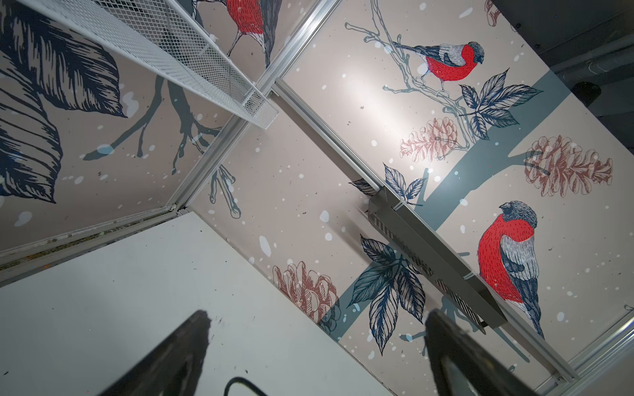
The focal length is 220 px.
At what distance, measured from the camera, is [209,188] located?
67.6 centimetres

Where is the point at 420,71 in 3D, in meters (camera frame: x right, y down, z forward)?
(0.291, -0.314, 0.615)

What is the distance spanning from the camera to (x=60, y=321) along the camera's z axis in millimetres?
276

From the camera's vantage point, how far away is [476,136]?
2.085 ft

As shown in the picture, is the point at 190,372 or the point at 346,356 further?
the point at 346,356

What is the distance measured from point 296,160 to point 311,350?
0.479m

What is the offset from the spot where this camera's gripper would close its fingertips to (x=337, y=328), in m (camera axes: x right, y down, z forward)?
(0.071, 0.357, 0.623)

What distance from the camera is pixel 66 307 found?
289mm

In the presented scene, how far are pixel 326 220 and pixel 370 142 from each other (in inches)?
9.92

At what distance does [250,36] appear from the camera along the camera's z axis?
45.0cm

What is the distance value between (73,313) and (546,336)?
1.132 metres

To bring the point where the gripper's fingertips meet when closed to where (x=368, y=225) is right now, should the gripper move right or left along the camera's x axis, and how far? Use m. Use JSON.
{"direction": "right", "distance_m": 0.163}

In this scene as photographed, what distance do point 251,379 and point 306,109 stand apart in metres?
0.565

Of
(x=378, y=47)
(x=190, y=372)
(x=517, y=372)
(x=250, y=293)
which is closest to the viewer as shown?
(x=190, y=372)

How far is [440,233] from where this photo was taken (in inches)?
26.53

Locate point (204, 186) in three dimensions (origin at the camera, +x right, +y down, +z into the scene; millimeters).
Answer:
(-338, -17, 676)

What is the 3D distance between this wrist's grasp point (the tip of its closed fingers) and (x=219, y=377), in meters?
0.384

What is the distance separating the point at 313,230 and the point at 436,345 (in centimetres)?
60.5

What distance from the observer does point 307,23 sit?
22.62 inches

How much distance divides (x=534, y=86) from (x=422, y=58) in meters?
0.316

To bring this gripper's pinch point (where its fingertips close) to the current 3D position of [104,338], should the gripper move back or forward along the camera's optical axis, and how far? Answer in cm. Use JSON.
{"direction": "forward", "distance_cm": 20.0}

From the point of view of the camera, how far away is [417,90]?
2.041 feet

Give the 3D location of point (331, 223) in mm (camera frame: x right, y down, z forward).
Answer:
(49, 88, 682)

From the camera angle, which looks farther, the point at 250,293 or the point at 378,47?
the point at 378,47

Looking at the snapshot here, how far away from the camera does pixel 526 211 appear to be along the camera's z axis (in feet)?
2.142

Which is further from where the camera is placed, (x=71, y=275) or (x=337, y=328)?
(x=337, y=328)

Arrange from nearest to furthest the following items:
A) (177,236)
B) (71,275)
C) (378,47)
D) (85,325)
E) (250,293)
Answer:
1. (85,325)
2. (71,275)
3. (177,236)
4. (250,293)
5. (378,47)
